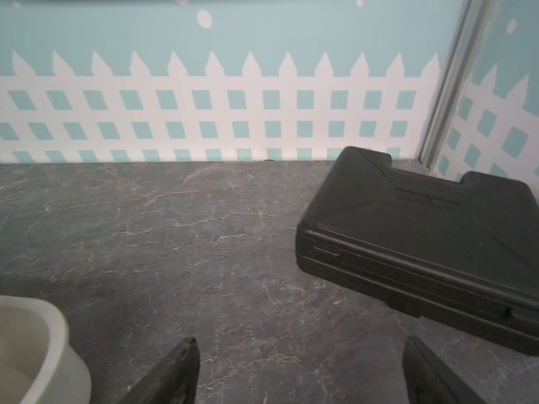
How far forward must the end effector still travel before its fingertips come level with the black tool case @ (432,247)? A rough figure will do.
Answer: 12 cm
Which side of the fingers is the box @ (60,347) on, and how far over? A rough figure will do.
Answer: left: 14 cm
Give the horizontal offset in the image from the fingertips to the black tool case. A rough figure will do.
Answer: right: 11 cm
